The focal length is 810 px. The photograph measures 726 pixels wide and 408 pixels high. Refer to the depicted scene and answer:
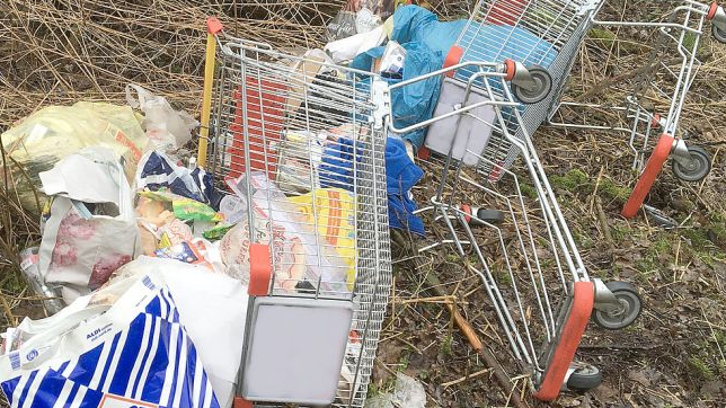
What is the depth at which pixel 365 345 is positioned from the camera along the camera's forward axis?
2.94 m

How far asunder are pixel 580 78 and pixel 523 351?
2.83m

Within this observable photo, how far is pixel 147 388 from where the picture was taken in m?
2.55

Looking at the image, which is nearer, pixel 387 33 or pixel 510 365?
pixel 510 365

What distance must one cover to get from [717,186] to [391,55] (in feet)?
7.09

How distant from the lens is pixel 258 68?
10.1 feet

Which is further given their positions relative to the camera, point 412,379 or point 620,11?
point 620,11

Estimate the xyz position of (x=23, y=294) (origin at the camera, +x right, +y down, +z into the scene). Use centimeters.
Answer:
(-131, 35, 304)

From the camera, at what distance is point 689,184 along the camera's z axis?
4873 mm

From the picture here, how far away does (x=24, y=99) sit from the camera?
13.3ft

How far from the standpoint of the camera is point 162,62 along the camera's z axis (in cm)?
469

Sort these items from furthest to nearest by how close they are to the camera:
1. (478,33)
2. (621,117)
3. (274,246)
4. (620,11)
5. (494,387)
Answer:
(620,11) → (621,117) → (478,33) → (494,387) → (274,246)

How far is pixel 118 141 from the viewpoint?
3652 millimetres

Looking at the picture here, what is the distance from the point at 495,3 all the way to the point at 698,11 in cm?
106

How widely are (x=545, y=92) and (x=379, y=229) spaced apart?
1.26m

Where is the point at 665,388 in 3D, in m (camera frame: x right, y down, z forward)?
(1.26, 0.77, 3.57)

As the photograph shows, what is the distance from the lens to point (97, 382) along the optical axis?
2472mm

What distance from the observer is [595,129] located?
5.03 meters

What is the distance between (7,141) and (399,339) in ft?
6.16

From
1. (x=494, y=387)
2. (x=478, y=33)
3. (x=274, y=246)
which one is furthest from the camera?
(x=478, y=33)

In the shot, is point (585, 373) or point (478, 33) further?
point (478, 33)

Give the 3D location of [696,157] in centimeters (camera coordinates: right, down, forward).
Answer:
(174, -25, 445)

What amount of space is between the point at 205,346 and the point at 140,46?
7.56 ft
